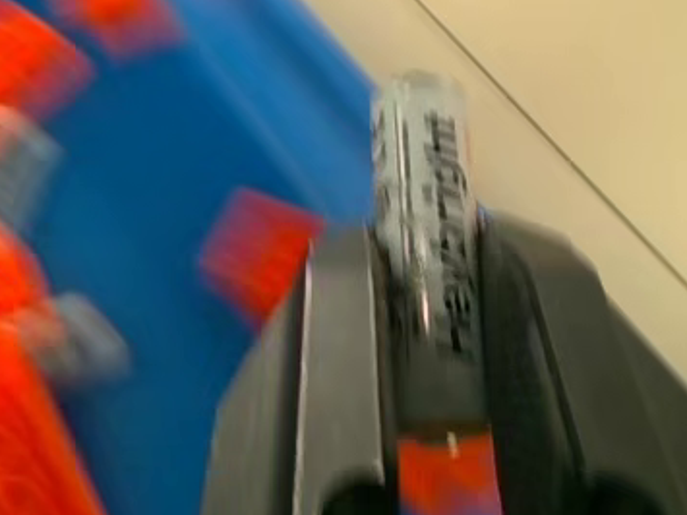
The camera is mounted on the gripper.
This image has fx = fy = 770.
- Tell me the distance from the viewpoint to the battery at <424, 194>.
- 0.096 m
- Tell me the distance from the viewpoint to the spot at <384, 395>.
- 0.065 m
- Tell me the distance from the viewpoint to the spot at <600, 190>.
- 0.270 m
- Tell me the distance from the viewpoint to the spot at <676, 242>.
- 0.262 m
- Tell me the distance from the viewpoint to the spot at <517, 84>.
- 0.289 m
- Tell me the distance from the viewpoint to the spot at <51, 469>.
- 0.189 m
